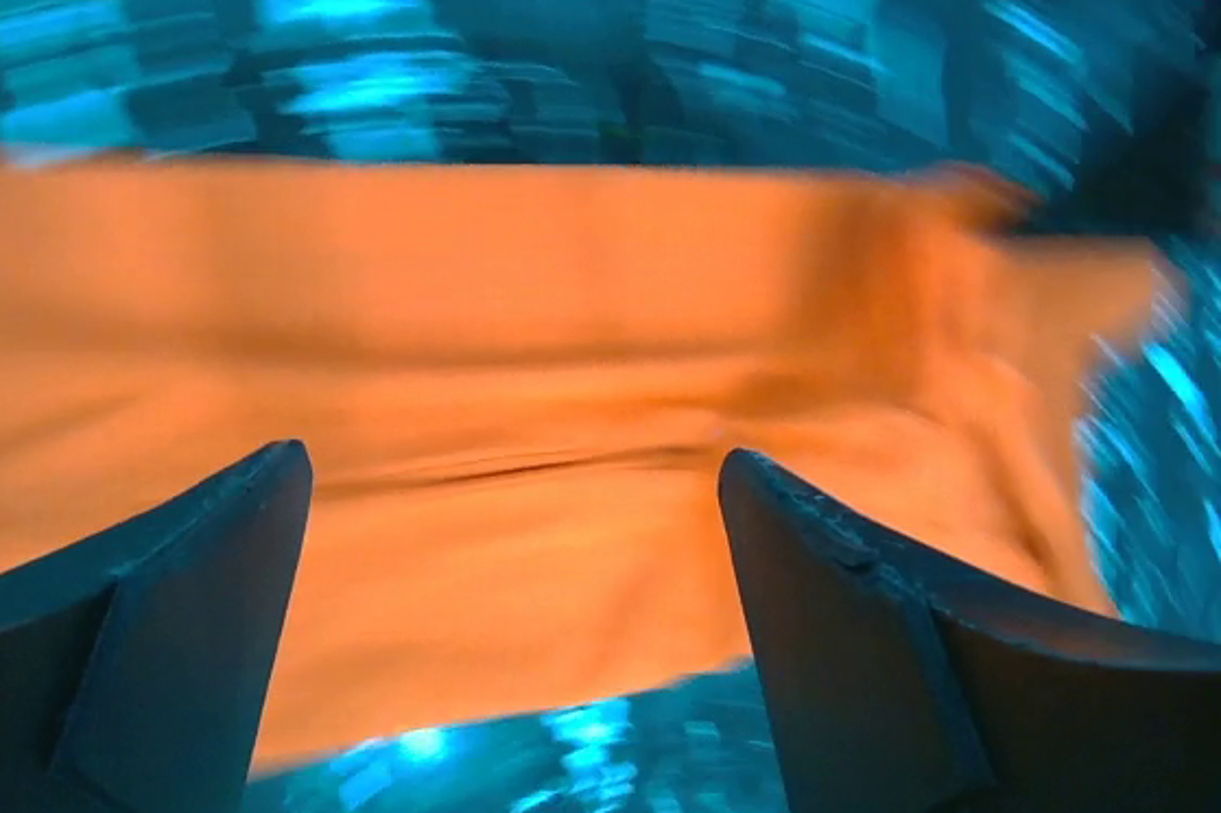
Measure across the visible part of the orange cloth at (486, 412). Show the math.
Real span: about 20.5 cm
Opposite edges: (478, 717), (493, 168)
Span in the image = sqrt((493 - 478)^2 + (717 - 168)^2) = 549 px
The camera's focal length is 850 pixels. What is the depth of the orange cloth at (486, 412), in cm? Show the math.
Depth = focal length * real span / span in the image = 850 * 20.5 / 549 = 31.7 cm
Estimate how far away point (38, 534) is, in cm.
26.1
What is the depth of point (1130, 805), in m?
0.06
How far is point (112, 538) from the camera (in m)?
0.10
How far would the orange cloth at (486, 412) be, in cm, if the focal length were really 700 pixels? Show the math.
Depth = focal length * real span / span in the image = 700 * 20.5 / 549 = 26.1 cm
